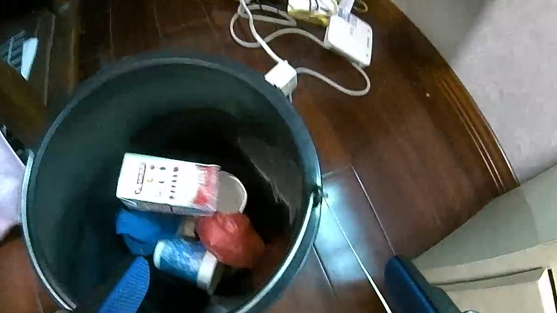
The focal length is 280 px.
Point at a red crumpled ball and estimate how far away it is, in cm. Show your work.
Position in the image: (233, 237)
Edge pixels: (214, 213), (249, 268)
Size in pixels = sqrt((249 - 214)^2 + (268 - 213)^2) = 65 px
Physical size: about 7.4 cm
Distance = focal length * physical size / size in pixels = 280 * 7.4 / 65 = 31.9 cm
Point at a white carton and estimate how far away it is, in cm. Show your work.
Position in the image: (166, 184)
Edge pixels: (165, 212), (172, 159)
Size in pixels = sqrt((172 - 165)^2 + (212 - 159)^2) = 53 px
Physical size: about 6.5 cm
Distance = focal length * physical size / size in pixels = 280 * 6.5 / 53 = 34.3 cm
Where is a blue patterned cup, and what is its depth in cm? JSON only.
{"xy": [189, 261], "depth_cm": 33.5}
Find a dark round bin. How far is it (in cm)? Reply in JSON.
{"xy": [171, 78], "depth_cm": 25.1}
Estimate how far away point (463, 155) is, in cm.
52.0
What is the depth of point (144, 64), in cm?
22.8
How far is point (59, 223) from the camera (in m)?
0.209
